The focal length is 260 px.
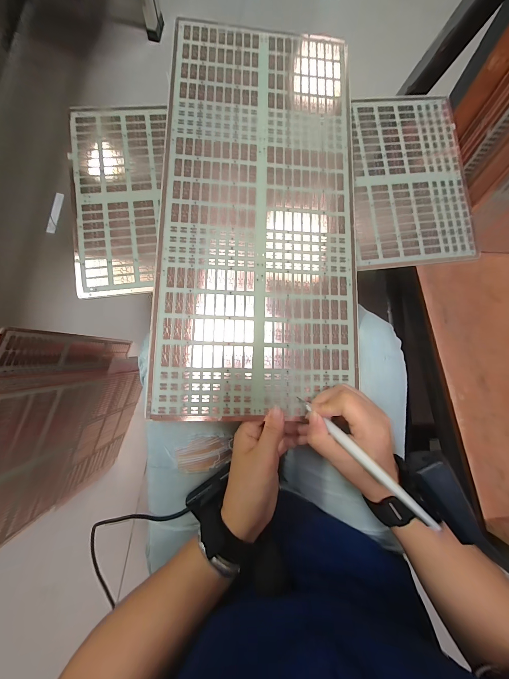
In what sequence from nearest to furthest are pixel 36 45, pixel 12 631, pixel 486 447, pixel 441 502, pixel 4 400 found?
1. pixel 441 502
2. pixel 4 400
3. pixel 486 447
4. pixel 36 45
5. pixel 12 631

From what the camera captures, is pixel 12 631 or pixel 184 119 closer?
pixel 184 119

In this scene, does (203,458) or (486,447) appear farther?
(486,447)

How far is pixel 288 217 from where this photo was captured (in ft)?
1.032

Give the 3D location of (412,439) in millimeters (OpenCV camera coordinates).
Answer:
(319, 199, 539)

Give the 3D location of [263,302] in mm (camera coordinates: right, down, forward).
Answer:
(10, -46, 304)

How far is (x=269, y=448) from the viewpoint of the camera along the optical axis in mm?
270

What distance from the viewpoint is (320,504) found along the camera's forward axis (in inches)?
14.61

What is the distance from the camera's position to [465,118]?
0.392 meters

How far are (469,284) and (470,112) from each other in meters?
0.289

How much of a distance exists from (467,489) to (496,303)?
0.352 metres

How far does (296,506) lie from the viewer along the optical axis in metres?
0.367

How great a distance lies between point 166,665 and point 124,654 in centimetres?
3.8

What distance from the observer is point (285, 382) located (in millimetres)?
300

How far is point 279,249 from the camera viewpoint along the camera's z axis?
0.310 metres

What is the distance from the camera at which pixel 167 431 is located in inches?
11.79

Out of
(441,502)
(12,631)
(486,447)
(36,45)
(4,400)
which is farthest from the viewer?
(12,631)

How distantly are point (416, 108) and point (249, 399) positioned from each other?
1.519 feet

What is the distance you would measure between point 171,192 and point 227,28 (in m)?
0.255

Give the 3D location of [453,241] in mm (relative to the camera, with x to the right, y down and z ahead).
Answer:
(271, -135, 348)

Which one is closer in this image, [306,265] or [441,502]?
[441,502]

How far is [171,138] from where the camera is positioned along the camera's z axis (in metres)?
0.306

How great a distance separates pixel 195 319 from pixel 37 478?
0.375 meters
